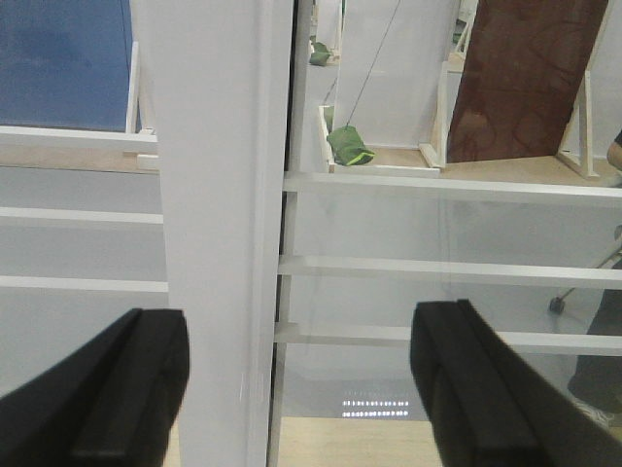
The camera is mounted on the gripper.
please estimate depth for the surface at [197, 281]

34.2 centimeters.

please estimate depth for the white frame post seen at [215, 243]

32.7 centimeters.

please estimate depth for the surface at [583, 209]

34.3 centimeters.

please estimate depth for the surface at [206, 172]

30.4 centimeters.

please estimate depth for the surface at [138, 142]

36.0 centimeters.

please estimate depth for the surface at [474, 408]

8.0 centimeters.

